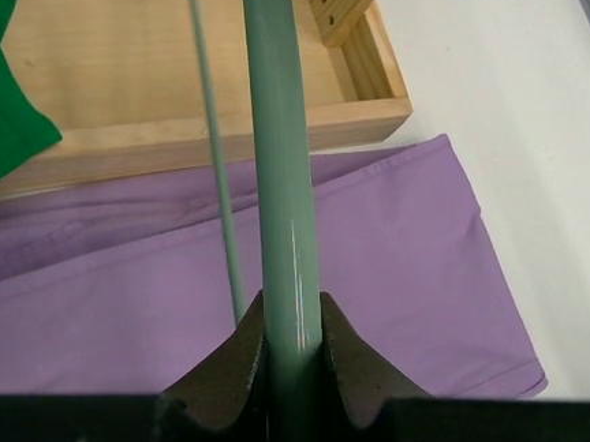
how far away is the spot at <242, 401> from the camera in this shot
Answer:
About 3.1in
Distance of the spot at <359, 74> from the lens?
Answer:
About 18.7in
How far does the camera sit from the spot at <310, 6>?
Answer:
About 19.5in
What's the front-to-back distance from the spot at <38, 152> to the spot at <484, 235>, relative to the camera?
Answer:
About 5.2in
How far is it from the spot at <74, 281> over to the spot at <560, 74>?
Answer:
About 22.2in
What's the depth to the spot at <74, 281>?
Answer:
About 12.7in
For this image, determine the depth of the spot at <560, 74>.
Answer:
About 24.1in
